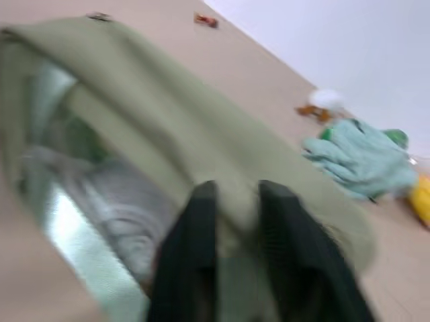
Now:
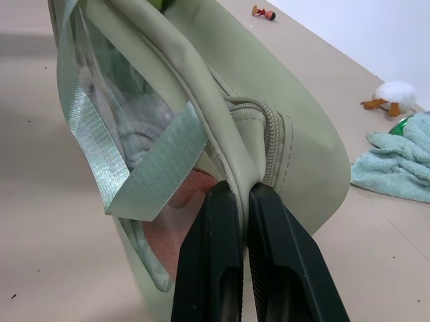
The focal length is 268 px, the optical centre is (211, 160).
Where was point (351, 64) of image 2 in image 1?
[287, 72]
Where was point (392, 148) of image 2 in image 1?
[321, 153]
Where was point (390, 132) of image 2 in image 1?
[319, 136]
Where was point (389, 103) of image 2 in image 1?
[320, 109]
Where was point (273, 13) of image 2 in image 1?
[215, 21]
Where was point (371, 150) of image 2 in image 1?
[303, 154]
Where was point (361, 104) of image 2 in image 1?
[295, 109]
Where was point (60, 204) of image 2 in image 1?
out of view
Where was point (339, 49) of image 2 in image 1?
[277, 56]
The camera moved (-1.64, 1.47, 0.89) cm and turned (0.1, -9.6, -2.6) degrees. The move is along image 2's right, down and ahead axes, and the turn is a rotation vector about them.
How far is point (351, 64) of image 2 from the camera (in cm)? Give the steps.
Match in image 1: (287, 72)
Lens distortion: small
Without the rotation = (287, 72) rotated by (-0.1, 9.6, 2.6) degrees = (343, 72)
Disparity in x = 343 − 351 = -8 px, too small to triangulate
Depth by eye ≈ 64.1 cm
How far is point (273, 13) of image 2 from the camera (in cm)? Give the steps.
Match in image 1: (215, 21)
Lens distortion: small
Without the rotation = (215, 21) rotated by (-0.1, 9.6, 2.6) degrees = (267, 20)
Disparity in y = 20 − 13 = 7 px, too small to triangulate
Depth by eye ≈ 71.0 cm
